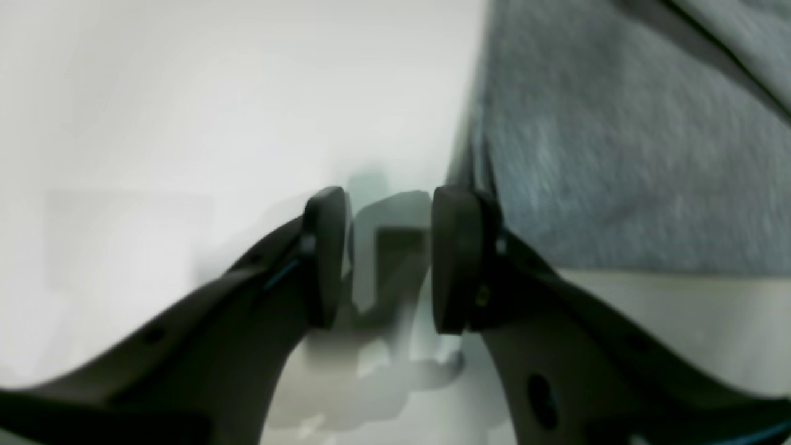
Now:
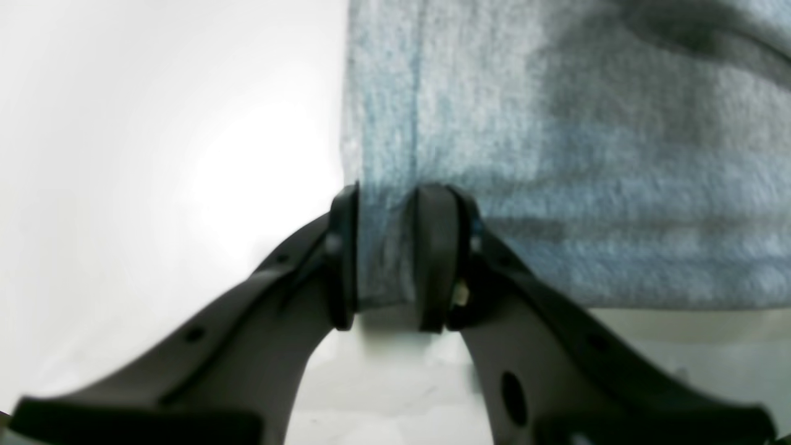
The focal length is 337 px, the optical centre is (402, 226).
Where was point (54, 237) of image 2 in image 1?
out of view
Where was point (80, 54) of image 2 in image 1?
out of view
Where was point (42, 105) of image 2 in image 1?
out of view
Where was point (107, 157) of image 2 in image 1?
out of view
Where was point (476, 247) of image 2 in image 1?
on the gripper
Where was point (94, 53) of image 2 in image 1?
out of view
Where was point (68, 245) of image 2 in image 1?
out of view
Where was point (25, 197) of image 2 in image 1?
out of view
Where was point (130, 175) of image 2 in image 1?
out of view
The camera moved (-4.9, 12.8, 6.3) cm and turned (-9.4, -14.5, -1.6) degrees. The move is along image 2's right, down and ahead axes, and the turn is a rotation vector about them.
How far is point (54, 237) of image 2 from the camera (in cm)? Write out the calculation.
Same point in image 1: out of view, so can't triangulate
Depth by eye ≈ 12.3 cm
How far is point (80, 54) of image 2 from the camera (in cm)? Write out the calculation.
Same point in image 1: out of view, so can't triangulate
Depth by eye ≈ 10.7 cm
